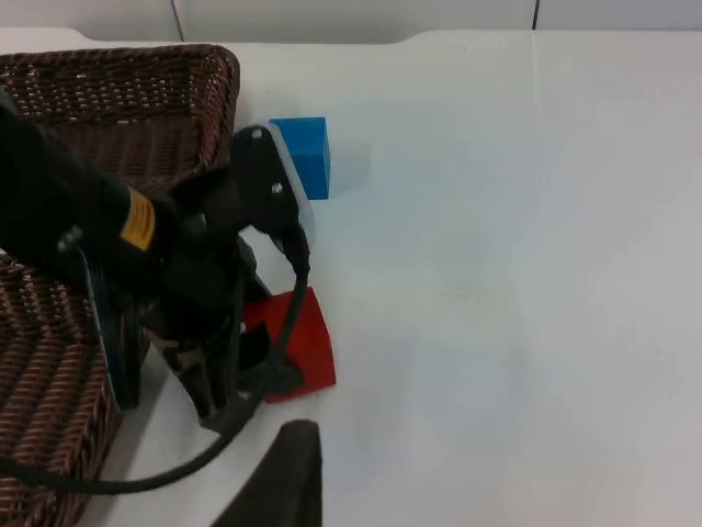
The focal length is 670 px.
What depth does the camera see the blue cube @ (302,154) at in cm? Approximately 53.4 centimeters.
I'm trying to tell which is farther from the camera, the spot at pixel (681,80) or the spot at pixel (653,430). The spot at pixel (681,80).
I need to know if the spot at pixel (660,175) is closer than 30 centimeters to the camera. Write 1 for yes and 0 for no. 0
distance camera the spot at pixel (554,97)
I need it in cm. Approximately 64.4 centimeters.
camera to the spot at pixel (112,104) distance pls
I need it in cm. Approximately 62.9 centimeters.
